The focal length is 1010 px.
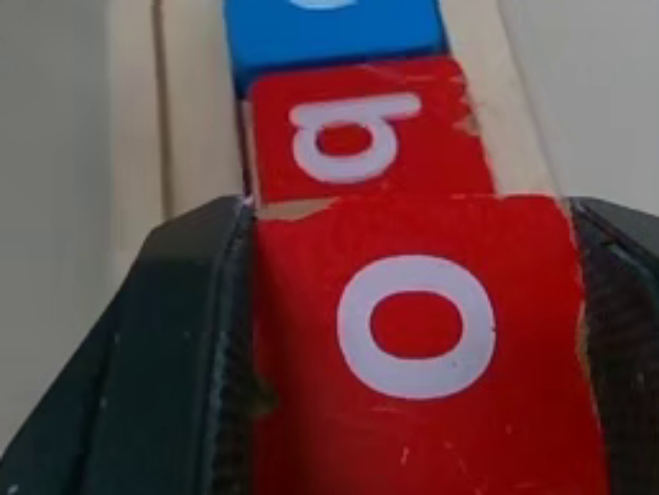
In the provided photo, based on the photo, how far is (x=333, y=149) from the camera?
130mm

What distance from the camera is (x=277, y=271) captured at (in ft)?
0.306

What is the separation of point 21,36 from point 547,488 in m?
0.112

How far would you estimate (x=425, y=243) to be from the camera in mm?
93

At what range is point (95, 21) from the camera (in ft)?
0.525

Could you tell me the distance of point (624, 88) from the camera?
15.4 cm

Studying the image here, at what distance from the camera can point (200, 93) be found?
15.1 centimetres

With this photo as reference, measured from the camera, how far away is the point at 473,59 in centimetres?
15.2

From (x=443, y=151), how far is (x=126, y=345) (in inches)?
2.63

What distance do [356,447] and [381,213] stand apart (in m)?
0.022

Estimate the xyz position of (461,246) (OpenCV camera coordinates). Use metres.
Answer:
(0.012, 0.000, 0.093)

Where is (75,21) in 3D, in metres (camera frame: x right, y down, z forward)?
(-0.041, -0.037, 0.160)

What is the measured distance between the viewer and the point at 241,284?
3.43 inches

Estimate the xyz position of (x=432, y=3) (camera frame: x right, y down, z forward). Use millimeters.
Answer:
(15, -36, 145)

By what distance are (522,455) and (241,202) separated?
0.035m

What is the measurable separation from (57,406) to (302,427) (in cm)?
2.6

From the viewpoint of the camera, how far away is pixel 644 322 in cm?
7.9
